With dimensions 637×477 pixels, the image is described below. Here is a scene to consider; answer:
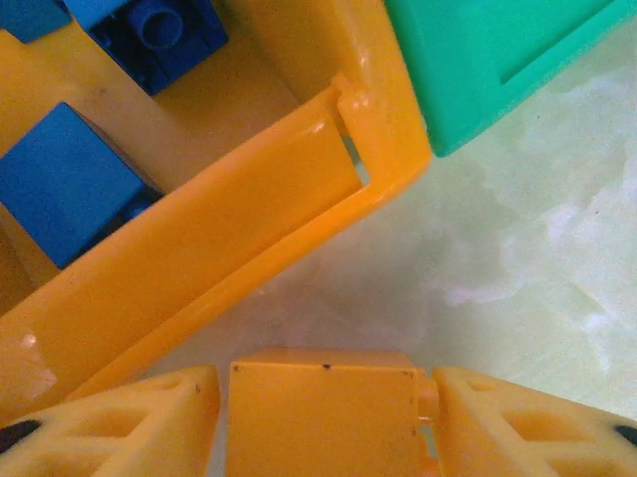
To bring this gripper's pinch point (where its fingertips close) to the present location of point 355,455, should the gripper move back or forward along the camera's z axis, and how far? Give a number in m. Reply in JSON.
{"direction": "back", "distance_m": 0.020}

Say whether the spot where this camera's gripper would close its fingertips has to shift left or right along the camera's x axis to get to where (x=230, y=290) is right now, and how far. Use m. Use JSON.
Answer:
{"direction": "left", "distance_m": 0.020}

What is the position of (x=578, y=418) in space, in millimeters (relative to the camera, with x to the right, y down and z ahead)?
(43, 30, 65)

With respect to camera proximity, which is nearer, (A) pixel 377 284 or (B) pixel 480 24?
(B) pixel 480 24

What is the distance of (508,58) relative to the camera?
0.08m

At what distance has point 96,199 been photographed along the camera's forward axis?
0.10 m

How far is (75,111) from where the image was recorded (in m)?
0.11

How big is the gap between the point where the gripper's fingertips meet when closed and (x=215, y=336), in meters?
0.04

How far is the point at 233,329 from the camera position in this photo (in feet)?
0.37

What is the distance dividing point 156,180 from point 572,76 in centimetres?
12.9

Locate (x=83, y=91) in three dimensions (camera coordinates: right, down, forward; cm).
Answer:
(-7.9, -4.9, 12.9)

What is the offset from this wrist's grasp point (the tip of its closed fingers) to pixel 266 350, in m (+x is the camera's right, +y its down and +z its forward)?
(-0.015, 0.000, 0.010)

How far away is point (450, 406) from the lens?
0.08 meters

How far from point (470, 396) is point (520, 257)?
0.05 meters

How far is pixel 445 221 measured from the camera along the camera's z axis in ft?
0.37

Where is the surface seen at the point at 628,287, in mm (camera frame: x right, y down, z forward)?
(83, 13, 103)

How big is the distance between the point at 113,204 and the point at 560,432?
111 mm

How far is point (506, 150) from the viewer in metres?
0.11

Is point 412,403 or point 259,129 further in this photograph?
point 259,129

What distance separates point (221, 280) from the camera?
8.1cm

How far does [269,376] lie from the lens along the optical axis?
7.9 centimetres

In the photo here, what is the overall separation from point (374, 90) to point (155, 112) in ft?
0.28

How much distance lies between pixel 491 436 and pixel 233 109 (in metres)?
0.11

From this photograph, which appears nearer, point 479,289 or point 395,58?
point 395,58

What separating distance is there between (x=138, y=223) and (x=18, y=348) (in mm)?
33
